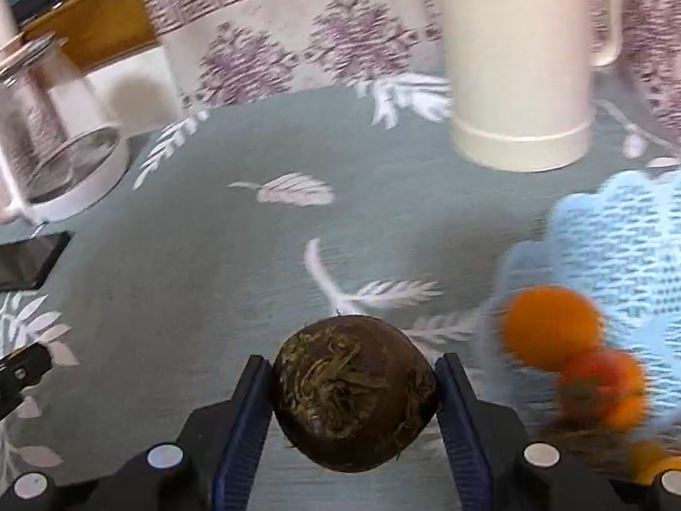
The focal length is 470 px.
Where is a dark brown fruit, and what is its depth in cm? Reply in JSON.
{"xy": [355, 403], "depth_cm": 10.3}
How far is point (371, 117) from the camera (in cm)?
45.3
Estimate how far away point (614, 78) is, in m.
0.441
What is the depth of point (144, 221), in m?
0.398
